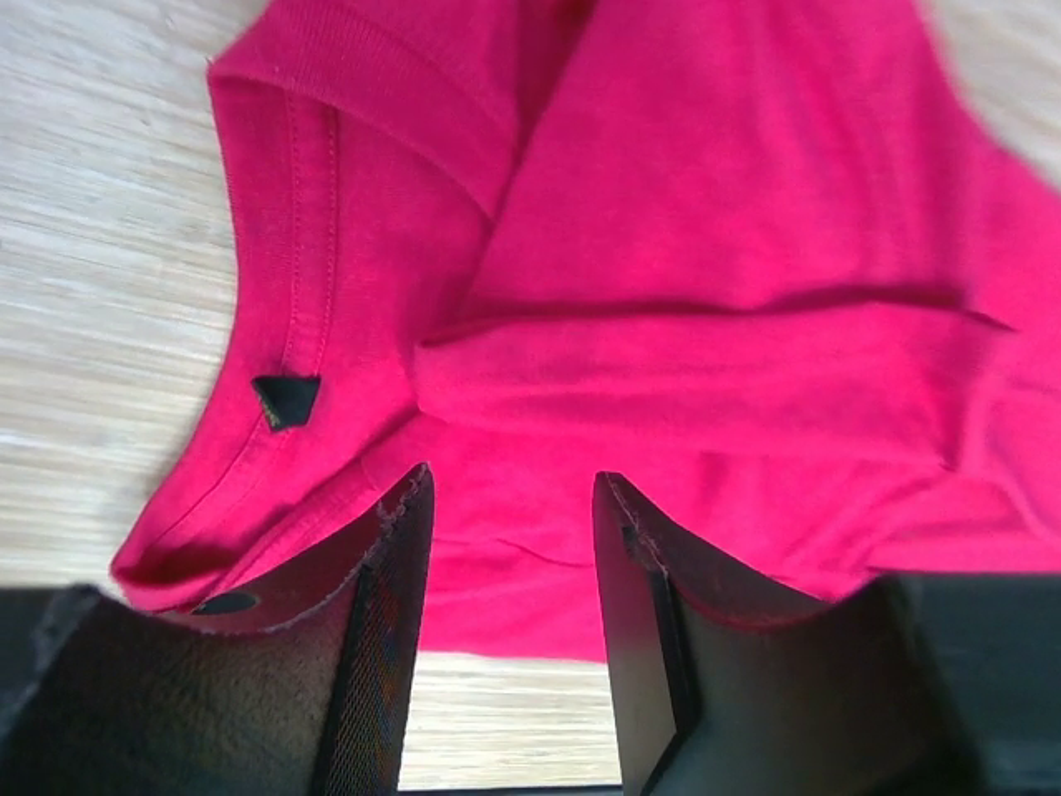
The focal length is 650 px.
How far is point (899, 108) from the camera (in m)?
0.152
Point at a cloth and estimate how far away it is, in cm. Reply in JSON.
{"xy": [713, 252], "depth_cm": 16.6}
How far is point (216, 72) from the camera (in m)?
0.125
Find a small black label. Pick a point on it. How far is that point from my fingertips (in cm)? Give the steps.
Where the fingertips would meet: pixel (517, 481), depth ≈ 14.9 cm
Small black label: pixel (285, 397), depth ≈ 17.0 cm
Forward = object depth - fingertip depth = 17.0 - 14.9 = 2.1 cm
Right of the fingertips ≈ -6.1 cm
Down from the fingertips ≈ -1.9 cm
Straight-line distance = √(forward² + right² + down²) = √(2.1² + (-6.1)² + (-1.9)²) = 6.7 cm
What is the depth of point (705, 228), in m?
0.163
